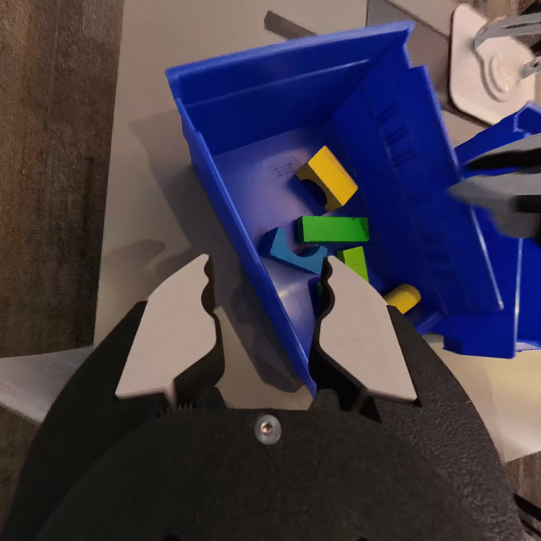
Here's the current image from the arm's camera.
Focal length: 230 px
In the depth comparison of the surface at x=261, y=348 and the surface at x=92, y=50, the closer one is the surface at x=261, y=348.
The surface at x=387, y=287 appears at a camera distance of 30.5 centimeters.
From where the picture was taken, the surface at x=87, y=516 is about 3.8 centimeters away.
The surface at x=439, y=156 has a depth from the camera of 21.2 centimeters.
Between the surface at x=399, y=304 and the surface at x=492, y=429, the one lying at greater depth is the surface at x=492, y=429.
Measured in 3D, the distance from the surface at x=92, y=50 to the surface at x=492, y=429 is 151.1 centimeters.
